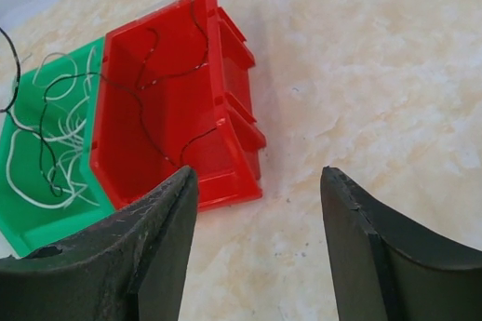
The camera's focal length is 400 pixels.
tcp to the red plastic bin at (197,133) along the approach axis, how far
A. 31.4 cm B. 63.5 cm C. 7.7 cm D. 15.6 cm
D
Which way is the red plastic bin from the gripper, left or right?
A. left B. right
A
